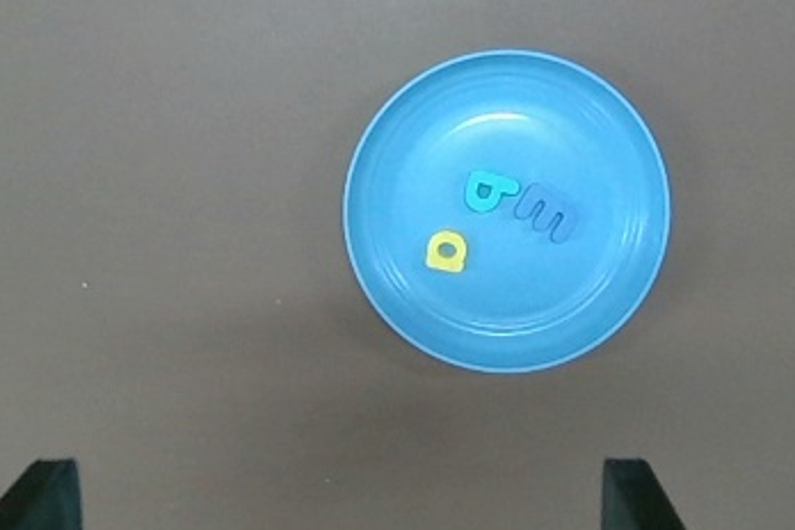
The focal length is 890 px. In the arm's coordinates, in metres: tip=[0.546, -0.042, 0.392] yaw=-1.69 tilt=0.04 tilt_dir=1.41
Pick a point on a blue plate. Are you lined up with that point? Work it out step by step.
Blue plate: at (588, 284)
Spot straight below the gripper: (410, 189)
Gap right in the image: about 0.109 m
Gap up in the image: about -0.060 m
Image right, in the arm's axes = (cos(yaw), sin(yaw)) = (cos(-1.69), sin(-1.69)) = (-0.119, -0.993)
Image up, in the arm's axes = (-sin(yaw), cos(yaw)) = (0.993, -0.119)
Move = gap right * image right + gap up * image up = 0.109 * (-0.119, -0.993) + (-0.060) * (0.993, -0.119) = (-0.073, -0.101) m
Goal = tip + move = (0.546, -0.042) + (-0.073, -0.101) = (0.473, -0.143) m
Length of the move = sqrt((-0.073)^2 + (-0.101)^2) = 0.125 m
Lined up (within 0.02 m)? 0.125 >= 0.02, so no
